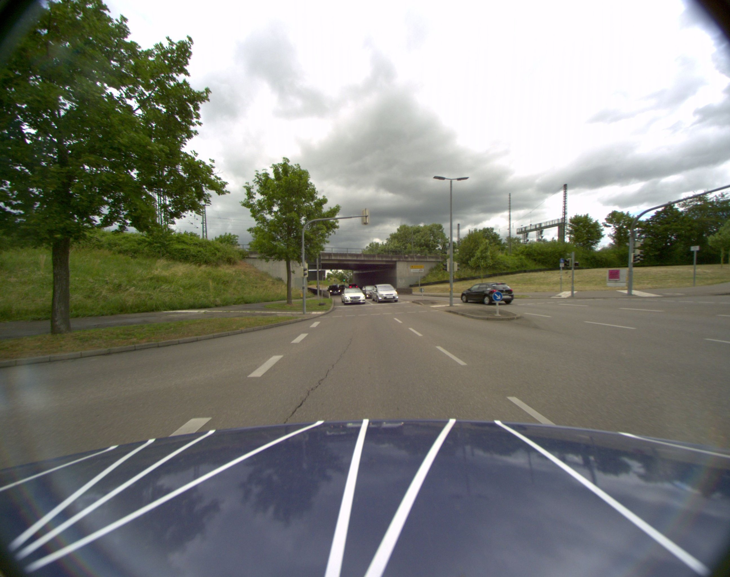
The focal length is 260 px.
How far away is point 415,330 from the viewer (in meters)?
9.81

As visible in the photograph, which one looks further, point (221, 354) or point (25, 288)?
point (25, 288)

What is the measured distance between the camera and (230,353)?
23.6 feet

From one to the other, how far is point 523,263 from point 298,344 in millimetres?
45720

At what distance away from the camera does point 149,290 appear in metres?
16.5

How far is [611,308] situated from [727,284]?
16075mm

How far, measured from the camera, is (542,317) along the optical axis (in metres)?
11.6

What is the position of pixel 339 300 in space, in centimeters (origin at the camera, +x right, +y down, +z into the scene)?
(-297, 105, 2853)

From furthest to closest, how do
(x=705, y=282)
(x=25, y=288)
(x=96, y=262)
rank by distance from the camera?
(x=705, y=282), (x=96, y=262), (x=25, y=288)

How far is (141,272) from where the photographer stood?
20.1 metres

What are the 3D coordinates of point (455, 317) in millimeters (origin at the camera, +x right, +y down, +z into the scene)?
(4452, 1301, 12856)

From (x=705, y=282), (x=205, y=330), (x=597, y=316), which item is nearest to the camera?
(x=205, y=330)

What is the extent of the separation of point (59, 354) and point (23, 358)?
0.60 meters

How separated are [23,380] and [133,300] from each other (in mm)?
9888

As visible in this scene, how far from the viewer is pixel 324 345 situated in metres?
7.71

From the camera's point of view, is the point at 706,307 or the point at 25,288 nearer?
the point at 706,307

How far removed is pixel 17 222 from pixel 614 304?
24.0 meters

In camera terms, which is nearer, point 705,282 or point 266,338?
point 266,338

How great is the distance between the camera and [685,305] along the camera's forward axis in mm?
12716

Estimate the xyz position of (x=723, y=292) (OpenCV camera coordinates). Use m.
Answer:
(22.36, 0.07, 16.03)

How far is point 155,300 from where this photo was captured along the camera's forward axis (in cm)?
1465

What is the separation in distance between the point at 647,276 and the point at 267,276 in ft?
139

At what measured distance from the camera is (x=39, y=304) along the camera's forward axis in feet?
41.0
